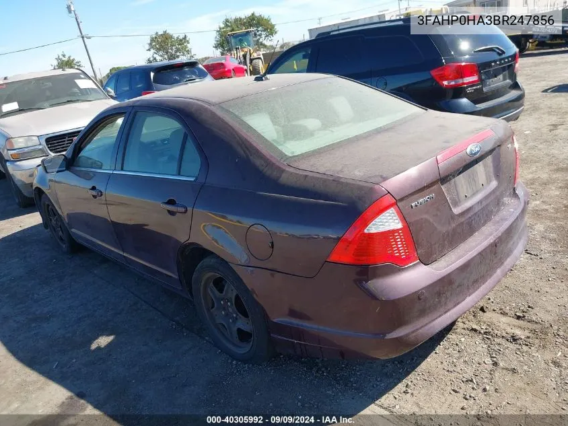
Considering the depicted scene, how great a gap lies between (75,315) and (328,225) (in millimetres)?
2807

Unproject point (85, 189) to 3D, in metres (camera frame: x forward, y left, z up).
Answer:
(4.14, 1.75, 0.21)

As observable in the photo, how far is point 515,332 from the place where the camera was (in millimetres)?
2853

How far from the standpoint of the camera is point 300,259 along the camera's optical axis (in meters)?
2.31

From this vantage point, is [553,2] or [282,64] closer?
[282,64]

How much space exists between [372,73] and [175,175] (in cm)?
392

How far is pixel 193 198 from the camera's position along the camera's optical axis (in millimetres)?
2888

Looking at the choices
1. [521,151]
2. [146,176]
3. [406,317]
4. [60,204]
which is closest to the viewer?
[406,317]

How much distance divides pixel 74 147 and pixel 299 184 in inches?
117

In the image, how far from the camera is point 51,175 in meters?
4.85

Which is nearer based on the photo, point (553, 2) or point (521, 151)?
point (521, 151)

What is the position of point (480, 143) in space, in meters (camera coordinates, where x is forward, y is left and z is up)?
(2.64, -1.10, 0.39)

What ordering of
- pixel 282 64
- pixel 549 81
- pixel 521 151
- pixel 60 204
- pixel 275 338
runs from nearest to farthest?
pixel 275 338 < pixel 60 204 < pixel 521 151 < pixel 282 64 < pixel 549 81

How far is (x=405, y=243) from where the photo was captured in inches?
87.5

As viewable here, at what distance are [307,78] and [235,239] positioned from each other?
161 cm

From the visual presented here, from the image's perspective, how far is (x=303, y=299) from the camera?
2379mm

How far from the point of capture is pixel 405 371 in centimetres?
274

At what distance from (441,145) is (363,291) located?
959 millimetres

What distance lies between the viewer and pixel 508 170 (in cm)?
293

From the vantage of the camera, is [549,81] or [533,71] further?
[533,71]

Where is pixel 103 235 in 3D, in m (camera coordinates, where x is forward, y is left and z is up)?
(4.13, 1.58, -0.20)

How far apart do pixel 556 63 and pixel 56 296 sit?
49.9 ft

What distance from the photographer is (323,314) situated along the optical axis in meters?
2.34
